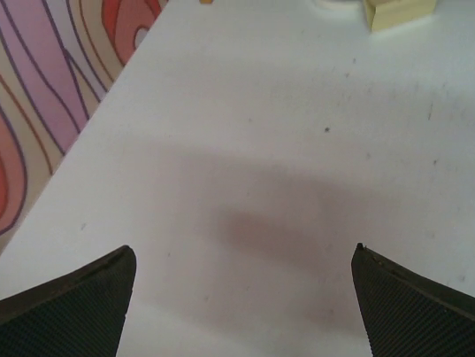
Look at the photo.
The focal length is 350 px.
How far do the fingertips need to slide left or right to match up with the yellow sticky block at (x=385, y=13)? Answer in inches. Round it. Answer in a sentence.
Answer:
Measured sideways from the fingers, the position of the yellow sticky block at (x=385, y=13) is 4 inches right.
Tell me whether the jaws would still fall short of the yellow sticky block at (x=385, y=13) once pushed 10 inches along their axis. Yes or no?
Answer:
No.
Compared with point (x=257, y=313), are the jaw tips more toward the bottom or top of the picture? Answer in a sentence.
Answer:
The jaw tips are nearer the top of the picture than point (x=257, y=313).
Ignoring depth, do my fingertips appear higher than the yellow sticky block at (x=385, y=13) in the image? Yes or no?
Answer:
No.
